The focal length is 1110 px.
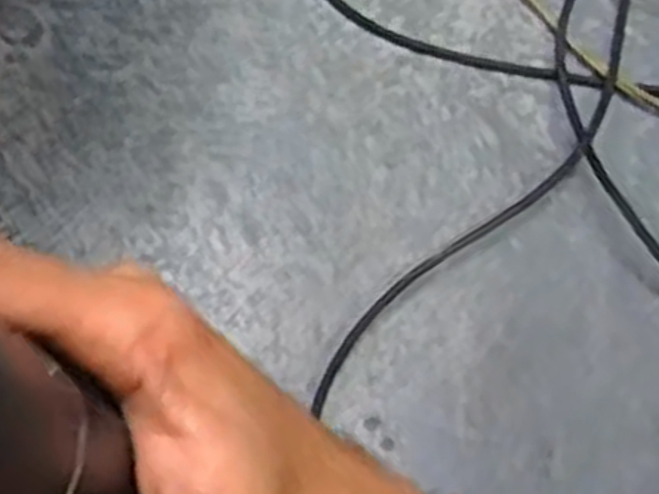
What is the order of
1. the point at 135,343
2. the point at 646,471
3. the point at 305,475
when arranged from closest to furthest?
the point at 135,343, the point at 305,475, the point at 646,471

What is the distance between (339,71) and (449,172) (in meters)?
0.110

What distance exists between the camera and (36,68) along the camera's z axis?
0.805 metres

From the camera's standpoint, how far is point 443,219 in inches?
31.00

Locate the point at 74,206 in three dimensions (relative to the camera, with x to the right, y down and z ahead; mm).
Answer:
(-180, -29, 779)

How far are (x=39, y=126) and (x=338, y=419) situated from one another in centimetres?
30.0

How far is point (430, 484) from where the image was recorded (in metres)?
0.742

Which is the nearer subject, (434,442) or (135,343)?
(135,343)

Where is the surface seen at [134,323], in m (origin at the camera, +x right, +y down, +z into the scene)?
(-0.045, 0.017, 0.252)

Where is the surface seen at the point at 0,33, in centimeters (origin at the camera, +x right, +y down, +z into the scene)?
(-24.2, -15.8, 81.1)

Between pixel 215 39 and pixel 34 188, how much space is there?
172 millimetres

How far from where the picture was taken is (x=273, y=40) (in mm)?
825

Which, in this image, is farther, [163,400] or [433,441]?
[433,441]

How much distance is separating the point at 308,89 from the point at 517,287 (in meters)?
0.206

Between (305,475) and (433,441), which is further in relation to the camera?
(433,441)

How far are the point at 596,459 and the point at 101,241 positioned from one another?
366mm

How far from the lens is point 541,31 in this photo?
82.0cm

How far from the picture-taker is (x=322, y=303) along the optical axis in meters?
0.768

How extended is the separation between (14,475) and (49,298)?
0.042 metres

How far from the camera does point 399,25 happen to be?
829 mm

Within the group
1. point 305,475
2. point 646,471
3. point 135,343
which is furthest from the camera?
point 646,471

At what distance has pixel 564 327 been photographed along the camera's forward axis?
2.499ft

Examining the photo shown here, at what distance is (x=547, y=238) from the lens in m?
0.794
